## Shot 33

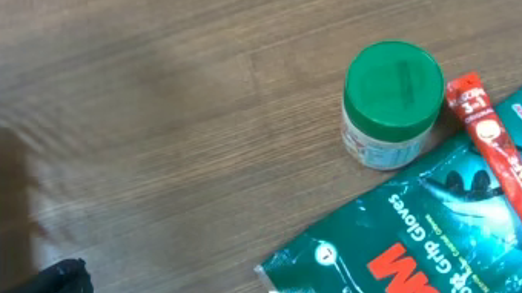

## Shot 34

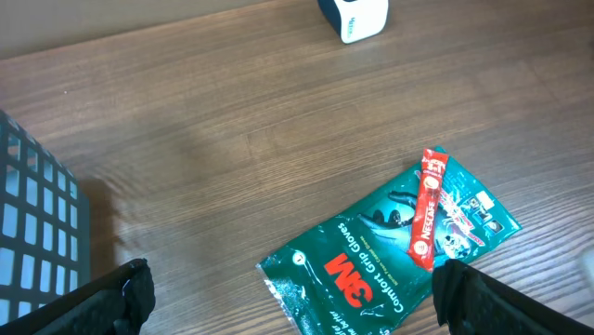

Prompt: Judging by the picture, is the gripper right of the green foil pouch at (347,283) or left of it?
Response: Left.

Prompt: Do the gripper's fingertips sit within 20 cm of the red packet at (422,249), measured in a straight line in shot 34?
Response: Nope.

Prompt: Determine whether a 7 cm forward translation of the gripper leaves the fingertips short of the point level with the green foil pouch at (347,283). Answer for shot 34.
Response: Yep.

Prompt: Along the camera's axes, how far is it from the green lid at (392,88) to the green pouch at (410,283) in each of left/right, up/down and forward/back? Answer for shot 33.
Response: 1.3 cm right / 13.0 cm down / 0.8 cm forward.

